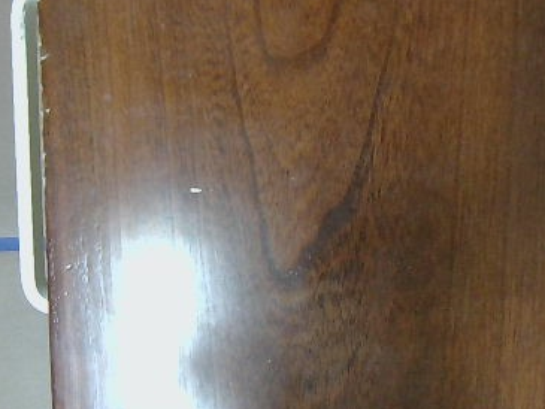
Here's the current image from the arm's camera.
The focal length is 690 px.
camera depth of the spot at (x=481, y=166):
28.2 centimeters
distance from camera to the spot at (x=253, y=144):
28.9 centimeters
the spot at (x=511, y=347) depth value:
28.3 centimeters
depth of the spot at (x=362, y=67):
28.5 centimeters
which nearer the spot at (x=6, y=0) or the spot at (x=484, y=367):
The spot at (x=484, y=367)
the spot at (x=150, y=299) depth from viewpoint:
29.5 centimeters
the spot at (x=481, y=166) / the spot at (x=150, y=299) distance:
14.9 centimeters
